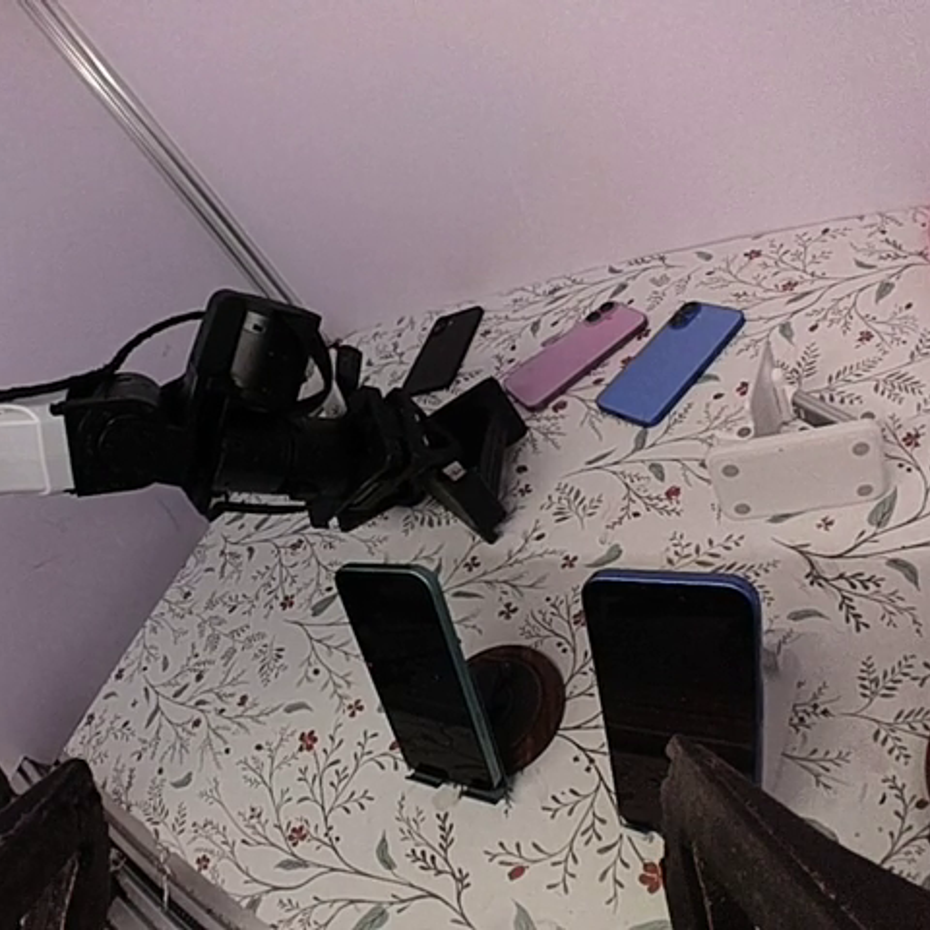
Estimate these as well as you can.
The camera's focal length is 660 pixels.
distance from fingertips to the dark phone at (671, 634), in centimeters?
16.7 centimeters.
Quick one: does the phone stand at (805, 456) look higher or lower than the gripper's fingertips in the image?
Higher.
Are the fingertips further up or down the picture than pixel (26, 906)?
Up.
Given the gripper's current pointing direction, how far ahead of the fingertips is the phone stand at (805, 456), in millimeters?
225 millimeters.
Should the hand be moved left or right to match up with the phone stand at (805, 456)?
Right.
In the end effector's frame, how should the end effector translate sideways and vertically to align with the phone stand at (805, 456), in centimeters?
Right: 24.2 centimeters and down: 4.5 centimeters.
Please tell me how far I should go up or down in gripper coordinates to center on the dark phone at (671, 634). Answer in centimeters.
Down: 6.4 centimeters.
